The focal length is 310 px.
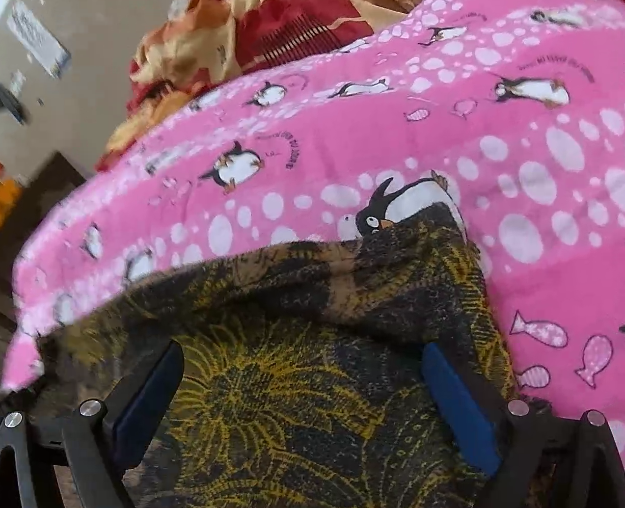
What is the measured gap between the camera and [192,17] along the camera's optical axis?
1.604 feet

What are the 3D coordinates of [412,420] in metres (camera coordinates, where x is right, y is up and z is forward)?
(0.035, -0.057, 0.094)

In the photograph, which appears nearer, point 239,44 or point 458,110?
point 458,110

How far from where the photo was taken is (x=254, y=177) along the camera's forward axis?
0.585ft

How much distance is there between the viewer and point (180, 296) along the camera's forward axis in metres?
0.142

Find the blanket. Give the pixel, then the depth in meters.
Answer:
[538, 132], 0.115 meters

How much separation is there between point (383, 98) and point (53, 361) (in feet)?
1.268

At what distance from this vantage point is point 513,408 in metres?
0.063

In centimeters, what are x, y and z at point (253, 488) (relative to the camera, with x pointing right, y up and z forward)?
(-2.3, -9.4, 9.7)

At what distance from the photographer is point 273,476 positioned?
0.322 feet

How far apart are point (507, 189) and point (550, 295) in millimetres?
51

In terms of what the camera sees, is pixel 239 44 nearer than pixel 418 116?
No

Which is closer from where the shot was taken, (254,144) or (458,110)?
(458,110)

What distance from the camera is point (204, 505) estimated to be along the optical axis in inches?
3.91

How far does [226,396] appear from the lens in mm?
127

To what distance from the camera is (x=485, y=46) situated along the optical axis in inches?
6.55

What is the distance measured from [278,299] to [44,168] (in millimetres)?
1923

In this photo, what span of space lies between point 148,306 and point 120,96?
144.3 centimetres
